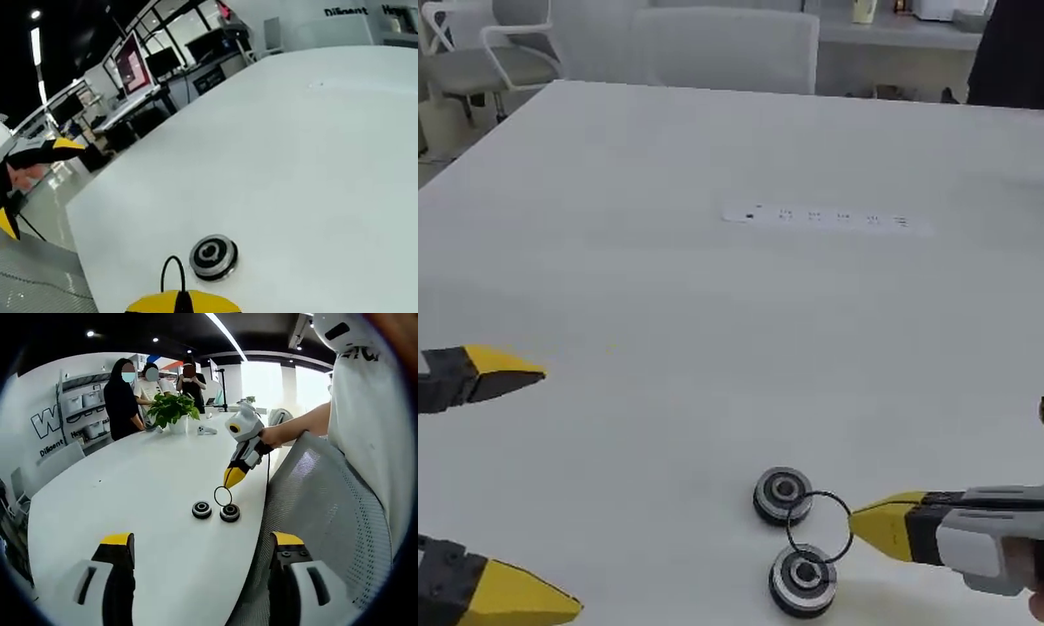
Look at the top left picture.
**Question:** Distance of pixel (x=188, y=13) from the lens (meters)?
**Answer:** Approx. 3.225 meters

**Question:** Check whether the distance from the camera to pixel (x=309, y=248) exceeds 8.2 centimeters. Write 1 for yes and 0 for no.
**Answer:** 1

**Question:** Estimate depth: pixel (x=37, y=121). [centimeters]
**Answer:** Approx. 401.5 centimeters

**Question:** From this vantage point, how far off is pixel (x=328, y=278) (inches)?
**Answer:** Approx. 4.9 inches

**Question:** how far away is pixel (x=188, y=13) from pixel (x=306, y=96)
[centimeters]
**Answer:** Approx. 377.8 centimeters

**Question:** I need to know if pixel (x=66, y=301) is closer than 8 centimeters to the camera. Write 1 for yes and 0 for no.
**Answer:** 0

